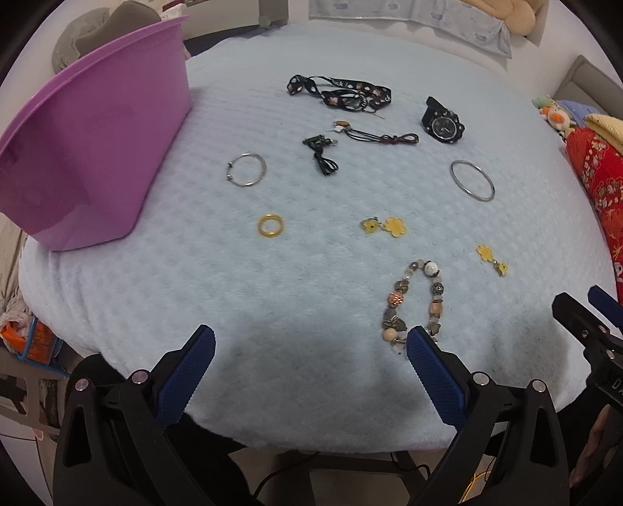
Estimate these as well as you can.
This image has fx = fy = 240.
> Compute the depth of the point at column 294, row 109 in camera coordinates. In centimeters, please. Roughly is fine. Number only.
30
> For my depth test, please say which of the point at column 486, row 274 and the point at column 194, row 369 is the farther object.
point at column 486, row 274
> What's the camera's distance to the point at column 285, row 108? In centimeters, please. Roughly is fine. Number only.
30
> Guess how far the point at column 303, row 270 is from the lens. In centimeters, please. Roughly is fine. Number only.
19
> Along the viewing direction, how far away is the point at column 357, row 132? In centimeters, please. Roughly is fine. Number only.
27
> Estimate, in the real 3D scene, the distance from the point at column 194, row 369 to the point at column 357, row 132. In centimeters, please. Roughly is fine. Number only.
30
